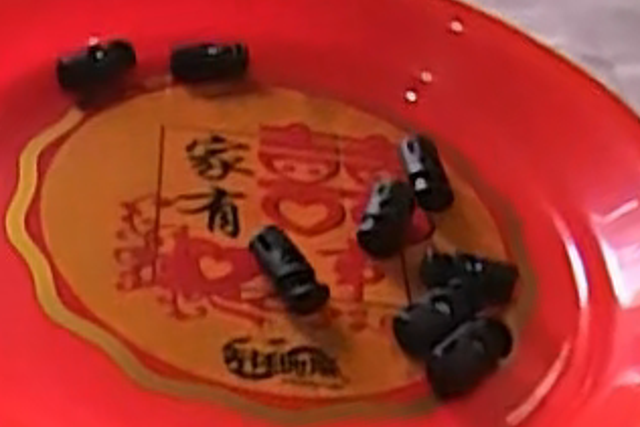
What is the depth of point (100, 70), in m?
0.421
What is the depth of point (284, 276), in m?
0.347
